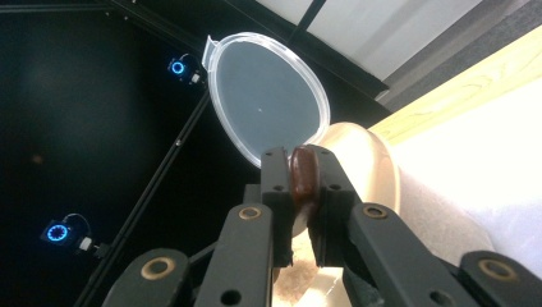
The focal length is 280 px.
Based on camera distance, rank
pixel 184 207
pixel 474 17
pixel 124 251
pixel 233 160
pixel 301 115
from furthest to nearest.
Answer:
pixel 474 17, pixel 233 160, pixel 184 207, pixel 124 251, pixel 301 115

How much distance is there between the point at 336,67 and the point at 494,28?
845 mm

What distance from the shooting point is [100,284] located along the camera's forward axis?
39.09 inches

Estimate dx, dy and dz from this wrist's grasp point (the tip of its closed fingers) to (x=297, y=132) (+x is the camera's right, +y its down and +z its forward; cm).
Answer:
(1.6, -2.5, 14.3)

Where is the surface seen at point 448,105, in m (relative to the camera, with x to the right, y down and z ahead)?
(0.250, -0.067, 0.389)

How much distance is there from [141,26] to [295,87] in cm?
147.6

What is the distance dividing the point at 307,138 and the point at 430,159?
0.188m

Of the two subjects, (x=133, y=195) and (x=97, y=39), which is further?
(x=97, y=39)

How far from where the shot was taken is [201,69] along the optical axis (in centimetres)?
146.9

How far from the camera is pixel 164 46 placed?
142.0 centimetres

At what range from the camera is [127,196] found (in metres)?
1.128

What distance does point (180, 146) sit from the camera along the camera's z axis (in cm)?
127.7

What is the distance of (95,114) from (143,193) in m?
0.399

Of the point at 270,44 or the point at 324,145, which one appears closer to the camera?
the point at 270,44

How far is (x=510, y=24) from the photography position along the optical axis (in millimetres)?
1275

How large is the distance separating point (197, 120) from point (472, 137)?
1.206m

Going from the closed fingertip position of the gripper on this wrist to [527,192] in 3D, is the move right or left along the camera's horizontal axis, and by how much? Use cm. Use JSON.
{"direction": "right", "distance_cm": 19.8}

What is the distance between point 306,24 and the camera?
120.2 centimetres

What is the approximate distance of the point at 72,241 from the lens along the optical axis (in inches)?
39.82

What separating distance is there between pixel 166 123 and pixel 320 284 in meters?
1.269

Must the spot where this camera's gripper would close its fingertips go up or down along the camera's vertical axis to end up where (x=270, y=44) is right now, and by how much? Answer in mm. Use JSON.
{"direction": "up", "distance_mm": 88}

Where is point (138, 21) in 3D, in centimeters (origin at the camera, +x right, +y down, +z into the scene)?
(-65.9, -66.0, 138.0)

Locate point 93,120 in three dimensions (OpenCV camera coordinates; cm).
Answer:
(-74.5, -13.6, 116.5)

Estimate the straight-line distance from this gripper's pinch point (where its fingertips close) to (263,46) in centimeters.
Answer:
13.2

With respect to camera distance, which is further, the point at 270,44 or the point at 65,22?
the point at 65,22

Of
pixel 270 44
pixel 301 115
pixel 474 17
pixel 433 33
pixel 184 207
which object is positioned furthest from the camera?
pixel 433 33

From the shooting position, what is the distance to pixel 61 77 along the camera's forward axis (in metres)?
1.165
